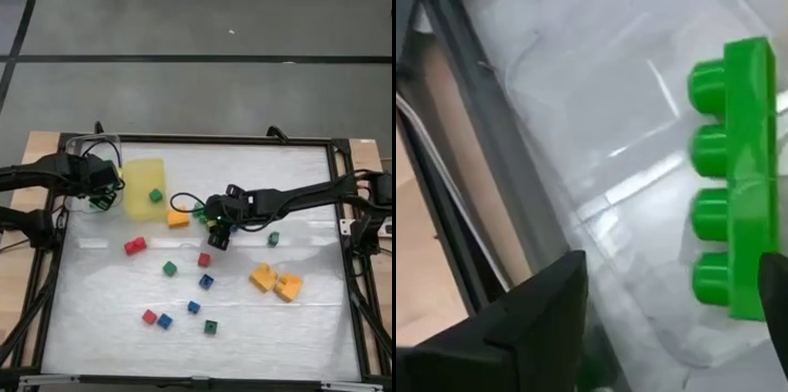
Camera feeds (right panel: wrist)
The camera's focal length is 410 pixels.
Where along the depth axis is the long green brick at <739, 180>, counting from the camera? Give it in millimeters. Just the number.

180

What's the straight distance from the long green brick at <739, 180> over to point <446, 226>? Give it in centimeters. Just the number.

19.2

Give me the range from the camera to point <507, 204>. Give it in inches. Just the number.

10.1

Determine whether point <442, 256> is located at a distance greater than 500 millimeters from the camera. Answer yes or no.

no

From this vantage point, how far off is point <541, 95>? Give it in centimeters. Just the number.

26.5

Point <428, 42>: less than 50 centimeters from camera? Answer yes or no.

yes

